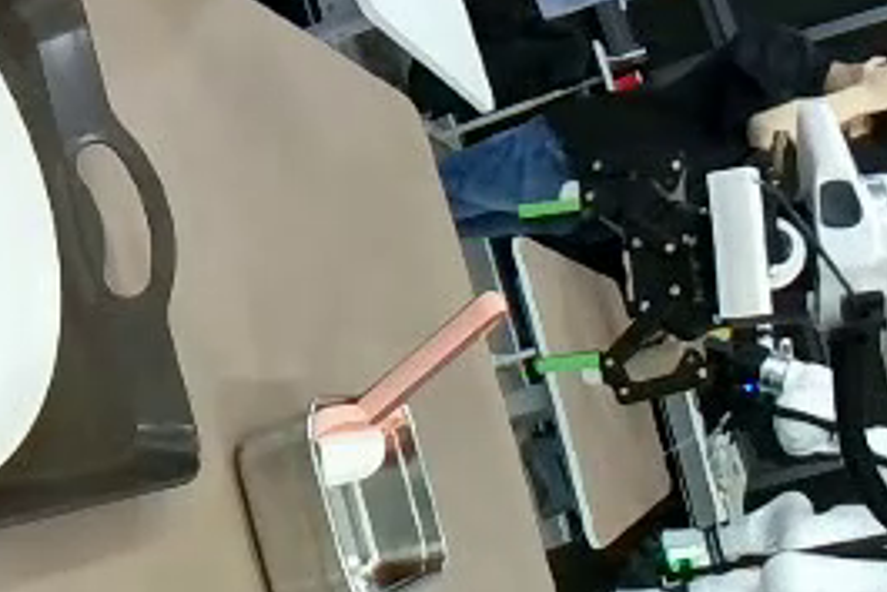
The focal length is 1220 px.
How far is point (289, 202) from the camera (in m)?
0.891
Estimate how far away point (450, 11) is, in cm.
171.7
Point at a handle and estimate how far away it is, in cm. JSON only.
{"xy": [483, 312], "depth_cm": 72.7}
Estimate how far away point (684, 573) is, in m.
2.318
